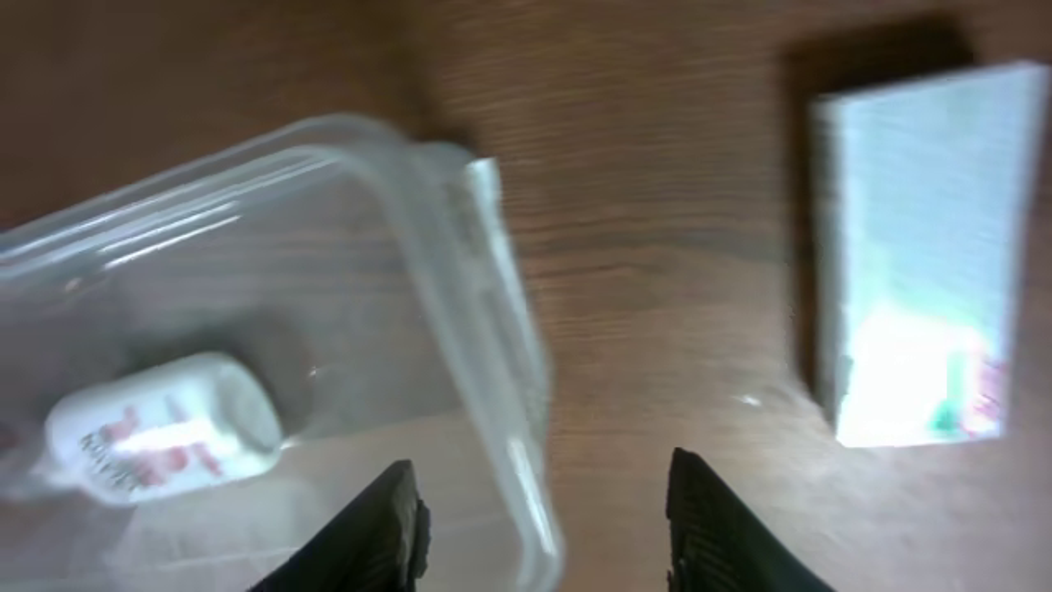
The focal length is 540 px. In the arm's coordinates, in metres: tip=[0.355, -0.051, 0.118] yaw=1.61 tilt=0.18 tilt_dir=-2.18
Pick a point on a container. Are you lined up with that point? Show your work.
Container: pixel (304, 255)
Spot straight below the gripper: (567, 281)
Offset right in the image ≈ -0.114 m
Offset up in the image ≈ 0.005 m
Image right, in the arm's axes = (cos(yaw), sin(yaw)) = (cos(1.61), sin(1.61)) = (-0.039, 0.999)
Image up, in the arm's axes = (-sin(yaw), cos(yaw)) = (-0.999, -0.039)
Move = offset right × image right + offset up × image up = -0.114 × (-0.039, 0.999) + 0.005 × (-0.999, -0.039) = (-0.001, -0.114) m
New position = tip + move = (0.355, -0.051) + (-0.001, -0.114) = (0.354, -0.165) m
Distance to move = √((-0.001)² + (-0.114)²) = 0.114 m
Lined up (within 0.02 m)? 0.114 ≥ 0.02, so no
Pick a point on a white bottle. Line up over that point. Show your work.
White bottle: pixel (158, 434)
Spot straight below the gripper: (567, 281)
Offset right in the image ≈ -0.175 m
Offset up in the image ≈ -0.069 m
Image right, in the arm's axes = (cos(yaw), sin(yaw)) = (cos(1.61), sin(1.61)) = (-0.039, 0.999)
Image up, in the arm's axes = (-sin(yaw), cos(yaw)) = (-0.999, -0.039)
Move = offset right × image right + offset up × image up = -0.175 × (-0.039, 0.999) + (-0.069) × (-0.999, -0.039) = (0.076, -0.172) m
New position = tip + move = (0.355, -0.051) + (0.076, -0.172) = (0.431, -0.223) m
Distance to move = √(0.076² + (-0.172)²) = 0.188 m
Lined up before the move (within 0.02 m)? 0.188 ≥ 0.02, so no
